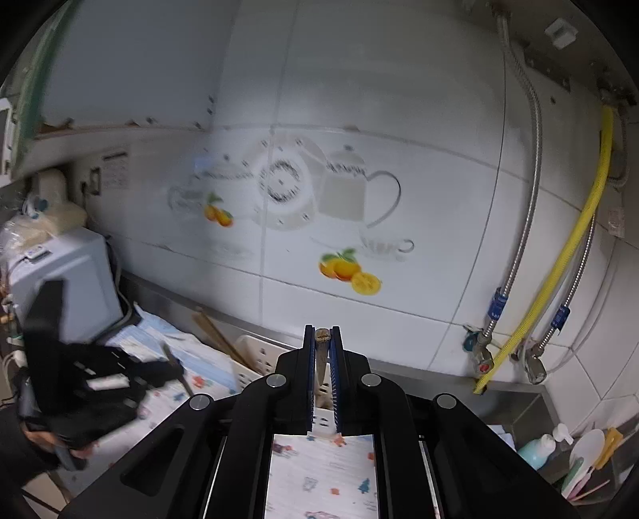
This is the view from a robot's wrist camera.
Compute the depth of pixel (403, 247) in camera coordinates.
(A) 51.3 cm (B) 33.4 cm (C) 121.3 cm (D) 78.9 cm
B
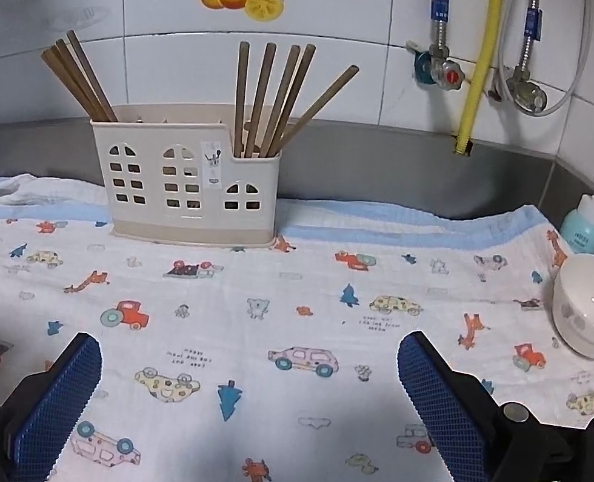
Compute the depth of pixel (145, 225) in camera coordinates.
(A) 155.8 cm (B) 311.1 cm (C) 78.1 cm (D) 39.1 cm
D
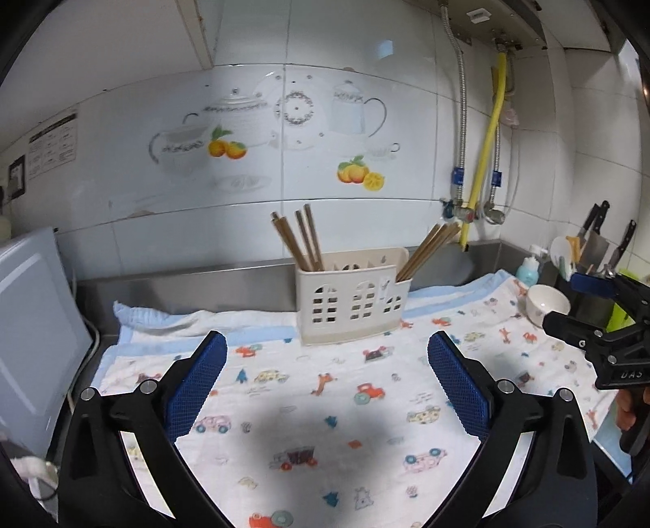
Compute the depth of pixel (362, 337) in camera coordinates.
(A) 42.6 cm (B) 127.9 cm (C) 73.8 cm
A
